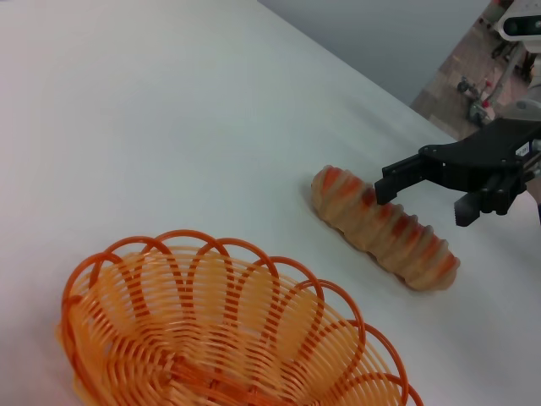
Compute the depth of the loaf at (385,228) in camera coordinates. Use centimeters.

40.1 cm

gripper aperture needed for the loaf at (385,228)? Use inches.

1.8 in

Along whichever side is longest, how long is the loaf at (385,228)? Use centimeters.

13.7 cm

